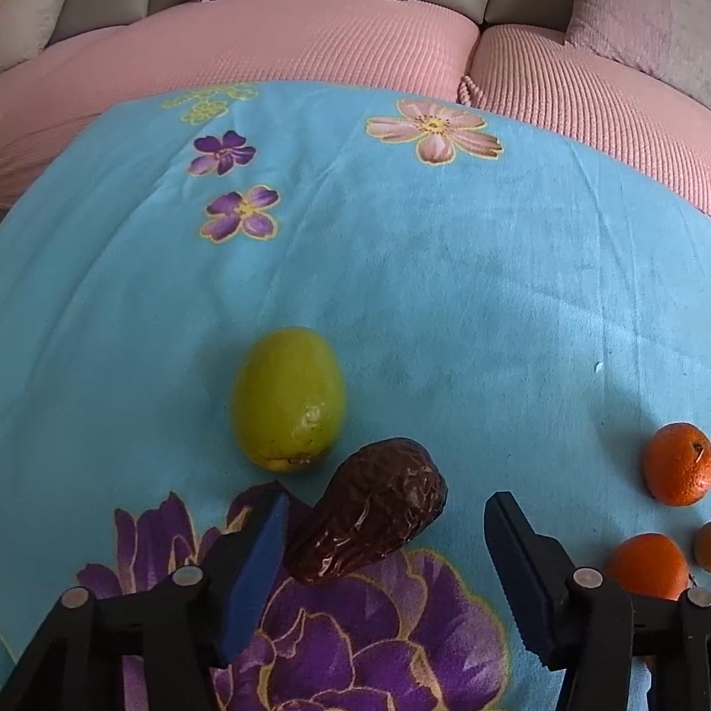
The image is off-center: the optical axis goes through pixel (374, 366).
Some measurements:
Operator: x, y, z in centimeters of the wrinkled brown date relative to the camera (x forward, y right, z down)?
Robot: (10.9, -0.4, 3.4)
